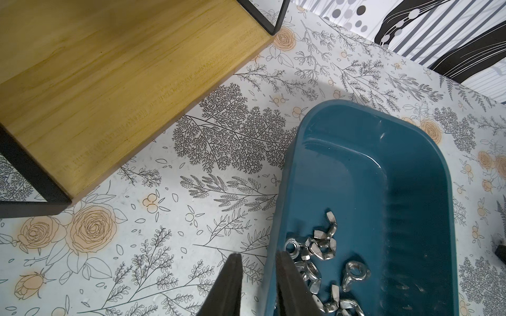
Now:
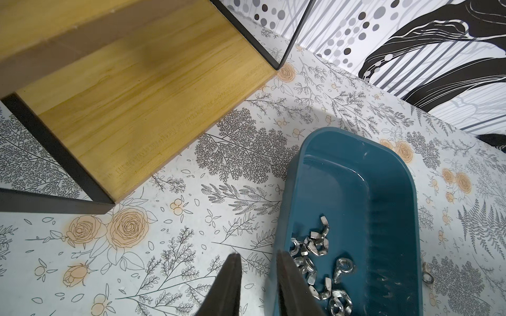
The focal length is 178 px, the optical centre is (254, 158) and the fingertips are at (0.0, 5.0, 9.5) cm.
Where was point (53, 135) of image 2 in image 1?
out of view
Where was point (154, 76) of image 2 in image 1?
[119, 46]
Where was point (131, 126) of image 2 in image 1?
[92, 108]
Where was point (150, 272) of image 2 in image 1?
[119, 281]
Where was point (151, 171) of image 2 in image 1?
[116, 161]
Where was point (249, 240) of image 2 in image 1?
[239, 242]
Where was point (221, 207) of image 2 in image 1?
[204, 202]
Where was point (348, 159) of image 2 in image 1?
[361, 142]
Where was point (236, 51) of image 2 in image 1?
[222, 14]
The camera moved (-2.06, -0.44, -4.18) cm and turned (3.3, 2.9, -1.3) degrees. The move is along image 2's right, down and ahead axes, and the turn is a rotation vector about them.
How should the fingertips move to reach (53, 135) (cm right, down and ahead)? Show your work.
Match in image 1: out of view, so can't triangulate
Depth by eye ≈ 18.7 cm
Right of the camera = (x - centre x) · depth / focal length = (53 - 254) · 18.7 / 178 = -21.1 cm
Down from the camera = (y - centre y) · depth / focal length = (135 - 158) · 18.7 / 178 = -2.4 cm
From the fingertips = (right, down, depth) - fingertips = (-21.1, -2.4, 18.7) - (0.0, 5.0, 9.5) = (-21.1, -7.4, 9.2) cm
Between the fingers? no
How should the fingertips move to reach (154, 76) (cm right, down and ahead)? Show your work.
Match in image 1: (119, 46)
Lens distortion: small
Corrected for the turn = (119, 46) rotated by (-3.3, -2.9, 1.3) degrees = (112, 53)
Parallax in x = 112 - 154 = -42 px
Pixels from centre = 112 - 254 = -142 px
Depth = (focal length · move right - pixels from centre · move ahead) / parallax = (178 · (-2.06) - (-142) · (-4.18)) / (-42) = (-366.68 - 593.56) / (-42) = -960.24 / (-42) = 22.9 cm
Right of the camera ≈ -13.0 cm
Down from the camera ≈ -9.9 cm
From the fingertips = (right, down, depth) - fingertips = (-13.0, -9.9, 22.9) - (0.0, 5.0, 9.5) = (-13.0, -14.9, 13.4) cm
Between the fingers? no
